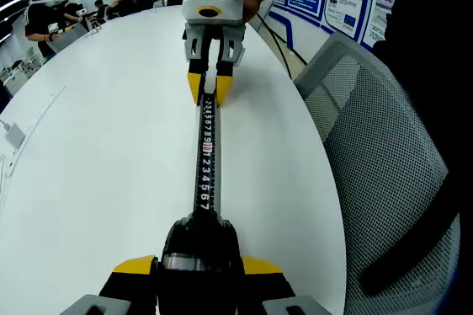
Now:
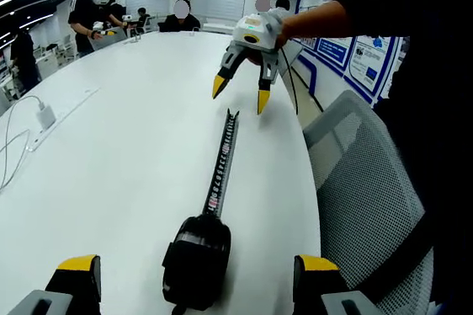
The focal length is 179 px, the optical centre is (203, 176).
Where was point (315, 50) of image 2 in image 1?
[286, 4]
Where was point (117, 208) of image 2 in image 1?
[99, 218]
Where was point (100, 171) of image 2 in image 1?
[75, 179]
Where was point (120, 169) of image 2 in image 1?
[95, 171]
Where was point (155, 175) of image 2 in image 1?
[133, 168]
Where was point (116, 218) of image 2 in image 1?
[101, 230]
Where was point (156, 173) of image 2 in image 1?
[134, 165]
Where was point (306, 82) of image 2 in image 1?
[282, 37]
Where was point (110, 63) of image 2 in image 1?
[72, 60]
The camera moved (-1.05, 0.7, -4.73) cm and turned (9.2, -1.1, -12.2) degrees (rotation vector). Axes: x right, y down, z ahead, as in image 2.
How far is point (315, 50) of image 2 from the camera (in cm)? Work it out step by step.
Match in image 1: (286, 4)
Lens distortion: too large to triangulate
Estimated depth ≈ 223.5 cm
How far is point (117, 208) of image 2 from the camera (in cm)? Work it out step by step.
Match in image 1: (99, 218)
Lens distortion: too large to triangulate
Estimated depth ≈ 22.0 cm
